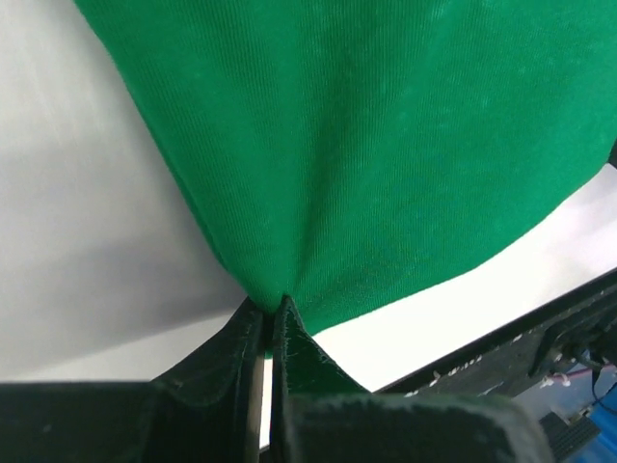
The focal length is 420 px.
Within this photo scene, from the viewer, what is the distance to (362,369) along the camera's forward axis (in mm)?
229

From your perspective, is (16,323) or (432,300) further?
(432,300)

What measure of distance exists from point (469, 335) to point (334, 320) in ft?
0.528

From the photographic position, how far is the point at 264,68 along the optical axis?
0.100 meters

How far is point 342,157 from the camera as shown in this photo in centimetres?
12.7

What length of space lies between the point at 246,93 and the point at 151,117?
2.4 cm

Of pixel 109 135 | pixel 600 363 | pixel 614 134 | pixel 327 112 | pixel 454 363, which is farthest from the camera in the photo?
pixel 600 363

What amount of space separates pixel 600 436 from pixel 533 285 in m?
0.572

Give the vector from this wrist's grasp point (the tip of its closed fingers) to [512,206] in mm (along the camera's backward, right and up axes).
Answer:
(-39, 104, 37)

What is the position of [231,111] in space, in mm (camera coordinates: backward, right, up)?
(-101, -19, 29)

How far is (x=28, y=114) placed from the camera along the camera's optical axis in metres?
0.082

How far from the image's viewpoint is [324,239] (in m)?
0.140

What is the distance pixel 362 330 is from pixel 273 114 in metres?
0.127

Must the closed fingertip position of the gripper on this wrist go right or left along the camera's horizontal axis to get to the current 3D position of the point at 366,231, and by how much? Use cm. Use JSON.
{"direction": "right", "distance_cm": 3.4}

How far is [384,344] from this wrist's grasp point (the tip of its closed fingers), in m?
0.100

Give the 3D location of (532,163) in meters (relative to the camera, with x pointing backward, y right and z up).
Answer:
(-0.176, 0.094, 0.029)

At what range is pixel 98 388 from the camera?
0.032 m

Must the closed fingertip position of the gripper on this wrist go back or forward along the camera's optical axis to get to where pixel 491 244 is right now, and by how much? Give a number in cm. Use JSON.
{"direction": "forward", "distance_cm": 4.9}

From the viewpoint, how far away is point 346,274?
154 millimetres

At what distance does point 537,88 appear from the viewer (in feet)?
0.506

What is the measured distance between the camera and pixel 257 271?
0.419 ft

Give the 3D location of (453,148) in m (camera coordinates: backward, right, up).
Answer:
(-0.152, 0.052, 0.030)

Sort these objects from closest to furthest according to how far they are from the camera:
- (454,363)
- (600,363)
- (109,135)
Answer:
1. (109,135)
2. (454,363)
3. (600,363)

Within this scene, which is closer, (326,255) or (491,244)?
(326,255)

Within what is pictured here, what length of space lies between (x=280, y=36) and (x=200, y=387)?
0.260 ft

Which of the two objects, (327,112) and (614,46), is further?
(614,46)

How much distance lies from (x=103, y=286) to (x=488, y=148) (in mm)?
143
